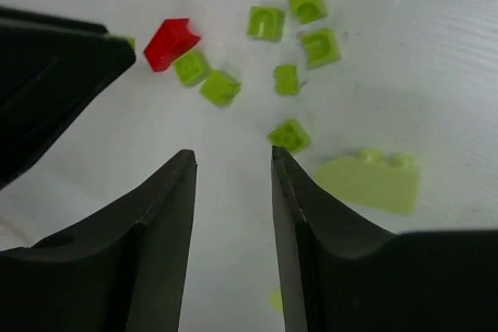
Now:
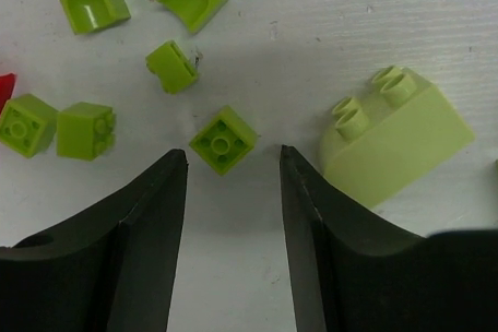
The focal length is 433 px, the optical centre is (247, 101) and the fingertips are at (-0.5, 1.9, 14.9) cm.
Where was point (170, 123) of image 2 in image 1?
[267, 111]
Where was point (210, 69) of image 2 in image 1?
[307, 92]
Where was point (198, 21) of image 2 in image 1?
[315, 61]
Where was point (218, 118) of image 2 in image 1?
[288, 124]
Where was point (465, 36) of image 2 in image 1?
[468, 155]
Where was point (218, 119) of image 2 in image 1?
[288, 124]
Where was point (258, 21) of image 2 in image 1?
[349, 80]
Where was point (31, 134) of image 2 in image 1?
[191, 73]
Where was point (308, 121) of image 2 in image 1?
[342, 149]
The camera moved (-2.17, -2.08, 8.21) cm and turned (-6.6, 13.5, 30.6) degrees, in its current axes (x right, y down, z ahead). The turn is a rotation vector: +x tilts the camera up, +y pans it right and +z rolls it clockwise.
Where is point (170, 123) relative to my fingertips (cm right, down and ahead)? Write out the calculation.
Match in image 1: (267, 111)
Lens distortion: small
With the camera's turn undone = (267, 111) rotated by (6.6, -13.5, -30.6) degrees = (158, 78)
Disparity in y = 78 - 123 = -45 px
Pixels from centre = 78 - 101 = -23 px
Depth = (focal length * move down - pixels from centre * move ahead) / disparity = (433 * (-2.08) - (-23) * 8.21) / (-45) = (-900.64 - (-188.83)) / (-45) = -711.81 / (-45) = 15.8 cm
Right of the camera = (x - centre x) * depth / focal length = (170 - 247) * 15.8 / 433 = -2.8 cm
Down from the camera = (y - centre y) * depth / focal length = (123 - 101) * 15.8 / 433 = 0.8 cm
From the fingertips = (right, down, depth) - fingertips = (-2.8, 0.8, 15.8) - (-0.5, 1.9, 14.9) = (-2.3, -1.1, 0.9) cm
Between the fingers? maybe
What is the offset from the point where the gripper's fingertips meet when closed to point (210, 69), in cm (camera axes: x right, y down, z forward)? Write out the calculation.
Match in image 1: (307, 92)
Lens distortion: small
With the camera's turn undone = (307, 92) rotated by (6.6, -13.5, -30.6) degrees = (183, 41)
Disparity in y = 41 - 69 = -28 px
Pixels from centre = 41 - 101 = -60 px
Depth = (focal length * move down - pixels from centre * move ahead) / disparity = (433 * (-2.08) - (-60) * 8.21) / (-28) = (-900.64 - (-492.6)) / (-28) = -408.04 / (-28) = 14.6 cm
Right of the camera = (x - centre x) * depth / focal length = (210 - 247) * 14.6 / 433 = -1.2 cm
Down from the camera = (y - centre y) * depth / focal length = (69 - 101) * 14.6 / 433 = -1.1 cm
From the fingertips = (right, down, depth) - fingertips = (-1.2, -1.1, 14.6) - (-0.5, 1.9, 14.9) = (-0.7, -3.0, -0.3) cm
Between the fingers? no
